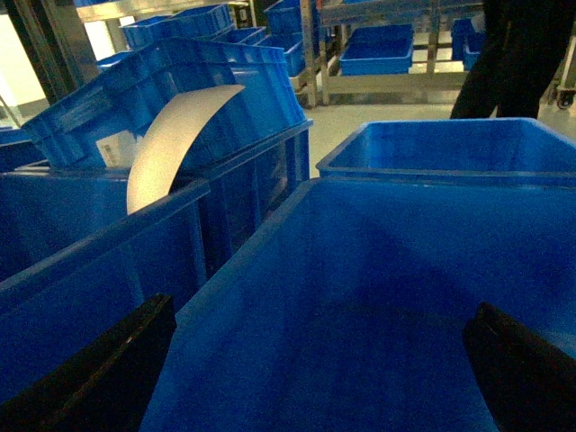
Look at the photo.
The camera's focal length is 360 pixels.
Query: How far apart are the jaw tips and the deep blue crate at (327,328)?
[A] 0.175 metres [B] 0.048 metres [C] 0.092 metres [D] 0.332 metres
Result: [D]
